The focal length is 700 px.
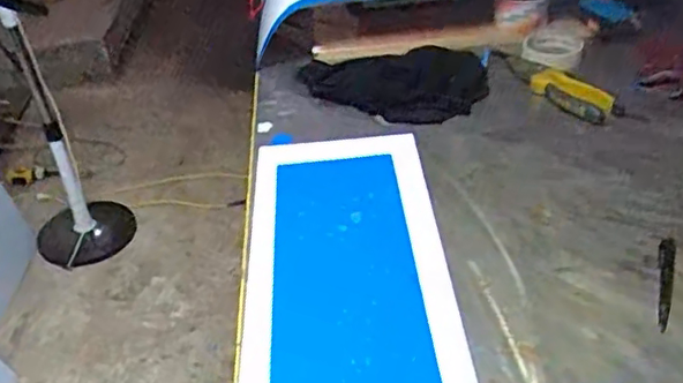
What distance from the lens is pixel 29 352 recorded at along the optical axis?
162.6 cm

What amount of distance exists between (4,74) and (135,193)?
813 millimetres

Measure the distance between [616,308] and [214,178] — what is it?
1.615m

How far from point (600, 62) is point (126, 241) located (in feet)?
4.903

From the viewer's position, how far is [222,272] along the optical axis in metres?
1.854

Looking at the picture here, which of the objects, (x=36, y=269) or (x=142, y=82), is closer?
(x=36, y=269)

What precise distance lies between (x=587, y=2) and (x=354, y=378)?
73.9 cm

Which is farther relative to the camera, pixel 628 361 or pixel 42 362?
pixel 42 362

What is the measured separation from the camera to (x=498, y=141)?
90.7cm

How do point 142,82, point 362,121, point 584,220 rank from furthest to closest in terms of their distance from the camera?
point 142,82 → point 362,121 → point 584,220

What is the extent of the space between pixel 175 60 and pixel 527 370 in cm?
236.0

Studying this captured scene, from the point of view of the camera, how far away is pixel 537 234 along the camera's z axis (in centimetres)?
74.5

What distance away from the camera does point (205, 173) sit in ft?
7.081

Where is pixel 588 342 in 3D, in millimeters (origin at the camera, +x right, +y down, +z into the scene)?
(215, 131, 610)

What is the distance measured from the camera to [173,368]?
1.589 metres

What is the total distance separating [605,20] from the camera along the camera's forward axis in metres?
1.083

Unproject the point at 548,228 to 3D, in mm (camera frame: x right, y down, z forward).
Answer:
(222, 40, 752)

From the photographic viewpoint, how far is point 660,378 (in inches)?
22.68

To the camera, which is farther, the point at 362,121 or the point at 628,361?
the point at 362,121

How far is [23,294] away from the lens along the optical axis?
5.937ft

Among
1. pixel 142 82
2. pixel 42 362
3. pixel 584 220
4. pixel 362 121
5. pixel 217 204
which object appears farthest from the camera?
pixel 142 82

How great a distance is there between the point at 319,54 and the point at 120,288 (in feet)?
3.186

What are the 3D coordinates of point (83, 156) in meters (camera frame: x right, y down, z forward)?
(-0.806, -0.110, 2.194)
